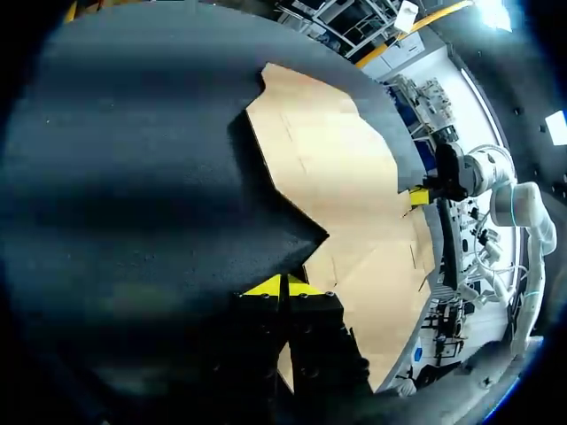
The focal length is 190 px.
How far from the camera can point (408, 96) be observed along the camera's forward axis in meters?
2.996

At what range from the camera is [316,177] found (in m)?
0.147

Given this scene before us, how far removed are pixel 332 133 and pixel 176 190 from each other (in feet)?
0.526

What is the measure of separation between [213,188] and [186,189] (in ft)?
0.051

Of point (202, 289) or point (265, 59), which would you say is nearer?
point (202, 289)

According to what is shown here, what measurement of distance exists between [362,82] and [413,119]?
419.3 cm

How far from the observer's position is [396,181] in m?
0.261

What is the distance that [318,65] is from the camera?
24.8 centimetres

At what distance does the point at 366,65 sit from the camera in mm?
2675

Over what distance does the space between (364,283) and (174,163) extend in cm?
17.4

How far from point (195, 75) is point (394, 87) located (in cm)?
493.9

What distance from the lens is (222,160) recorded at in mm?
108

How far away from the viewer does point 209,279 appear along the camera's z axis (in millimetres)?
85

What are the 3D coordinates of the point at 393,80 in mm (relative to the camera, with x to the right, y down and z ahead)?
(2564, -3014, 3084)

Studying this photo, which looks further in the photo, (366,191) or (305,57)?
(305,57)

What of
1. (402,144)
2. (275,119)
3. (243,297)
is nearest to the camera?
(243,297)

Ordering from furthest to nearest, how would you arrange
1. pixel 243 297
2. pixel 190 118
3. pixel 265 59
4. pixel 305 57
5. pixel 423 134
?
pixel 423 134 → pixel 305 57 → pixel 265 59 → pixel 190 118 → pixel 243 297

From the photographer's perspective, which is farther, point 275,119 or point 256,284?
point 275,119

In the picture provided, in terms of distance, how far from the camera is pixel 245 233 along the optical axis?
104 millimetres

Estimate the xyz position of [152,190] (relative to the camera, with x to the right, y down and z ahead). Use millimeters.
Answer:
(-68, -9, 79)

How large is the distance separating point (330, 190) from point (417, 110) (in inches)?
180.91

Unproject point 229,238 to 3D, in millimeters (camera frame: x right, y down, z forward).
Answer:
(-30, 17, 98)

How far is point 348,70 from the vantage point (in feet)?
1.166
